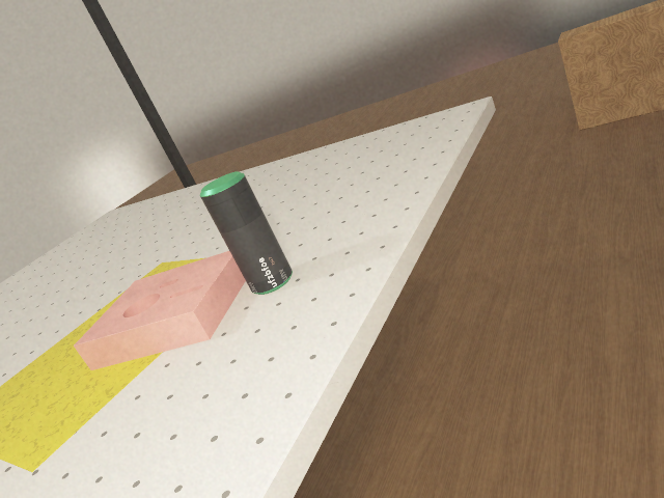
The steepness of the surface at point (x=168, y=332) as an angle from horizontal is 90°.
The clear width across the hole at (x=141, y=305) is 47 mm.
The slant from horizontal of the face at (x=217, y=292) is 90°.
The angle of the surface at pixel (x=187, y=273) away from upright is 90°.
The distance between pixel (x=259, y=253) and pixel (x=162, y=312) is 123 mm.
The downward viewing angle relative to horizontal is 22°.
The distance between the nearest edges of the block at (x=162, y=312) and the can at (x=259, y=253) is 21 mm.
